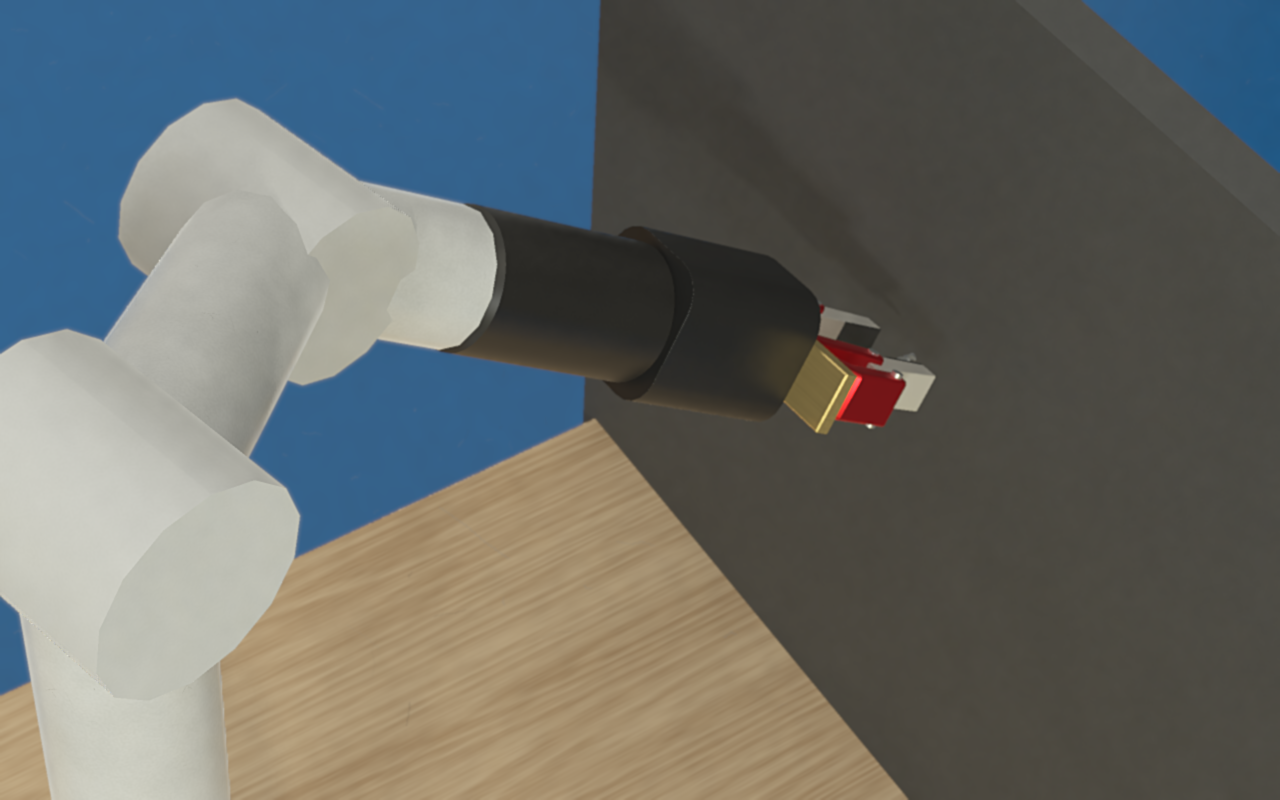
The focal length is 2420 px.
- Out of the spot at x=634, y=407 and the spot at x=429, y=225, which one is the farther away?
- The spot at x=634, y=407, it's more distant.
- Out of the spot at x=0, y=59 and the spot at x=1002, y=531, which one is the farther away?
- The spot at x=0, y=59, it's more distant.
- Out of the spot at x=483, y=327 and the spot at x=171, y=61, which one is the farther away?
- The spot at x=171, y=61, it's more distant.
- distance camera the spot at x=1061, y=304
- 87.7 centimetres, roughly.
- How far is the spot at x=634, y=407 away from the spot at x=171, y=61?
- Roughly 176.3 centimetres.
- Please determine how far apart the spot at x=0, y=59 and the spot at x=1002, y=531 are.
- They're about 214.1 centimetres apart.
